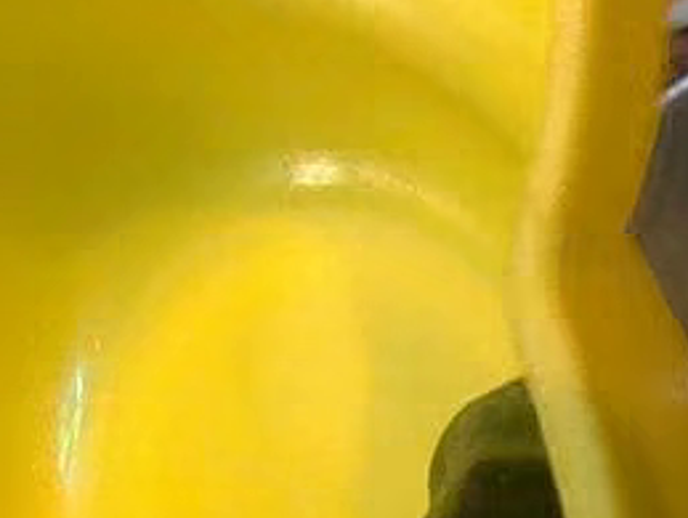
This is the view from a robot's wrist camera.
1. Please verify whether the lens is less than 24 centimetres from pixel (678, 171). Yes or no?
no
